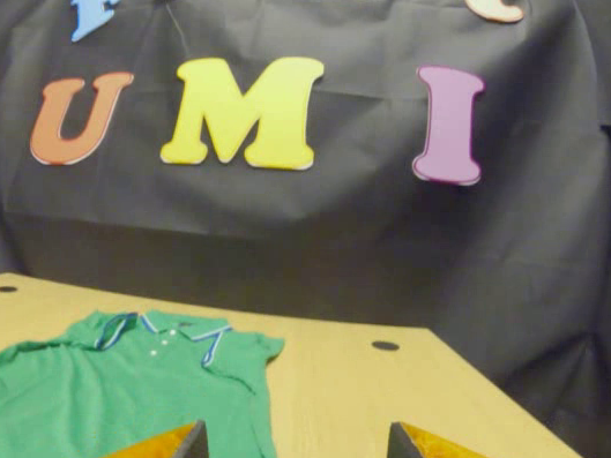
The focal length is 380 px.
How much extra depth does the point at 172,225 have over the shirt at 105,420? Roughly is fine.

approximately 495 mm

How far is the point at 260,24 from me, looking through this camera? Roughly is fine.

approximately 830 mm

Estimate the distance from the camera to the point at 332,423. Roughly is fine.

approximately 366 mm

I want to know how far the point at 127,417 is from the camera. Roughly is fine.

approximately 310 mm

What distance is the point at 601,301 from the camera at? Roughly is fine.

approximately 628 mm

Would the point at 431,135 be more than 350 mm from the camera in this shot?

yes

